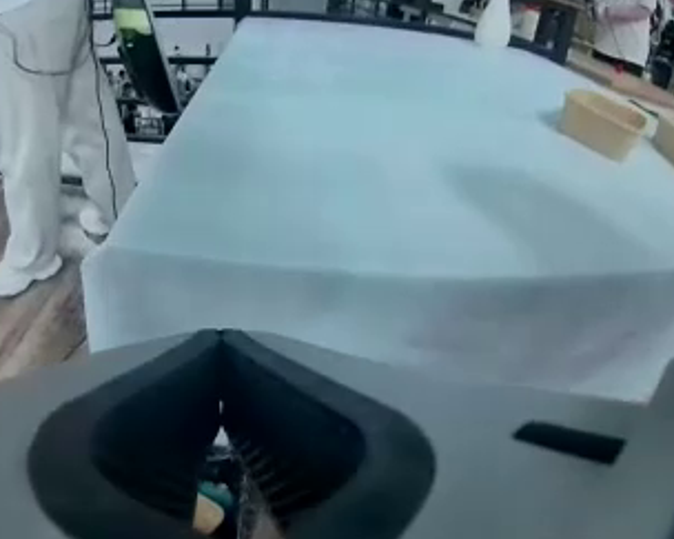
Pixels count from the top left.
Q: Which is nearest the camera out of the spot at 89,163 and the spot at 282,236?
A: the spot at 282,236
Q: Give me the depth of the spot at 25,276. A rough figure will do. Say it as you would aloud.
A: eighty centimetres
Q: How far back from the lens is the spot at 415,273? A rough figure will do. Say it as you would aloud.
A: nineteen centimetres
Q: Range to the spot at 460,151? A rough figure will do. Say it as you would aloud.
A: thirty centimetres
